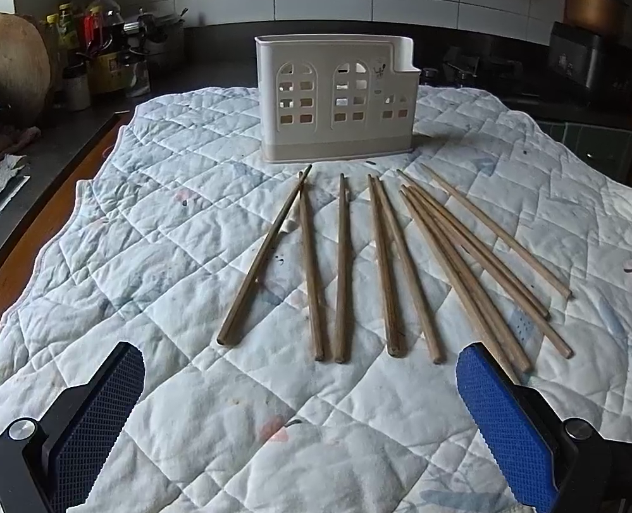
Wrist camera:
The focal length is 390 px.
Between the cream slotted utensil holder at (336, 104) and the white quilted cloth at (297, 435), the nearer to the camera turns out to be the white quilted cloth.
The estimated depth of the round wooden board at (0, 61) from the camera is 52.8 centimetres.
Measured from the camera, the closer of the surface at (228, 138) and the surface at (415, 354) is the surface at (415, 354).
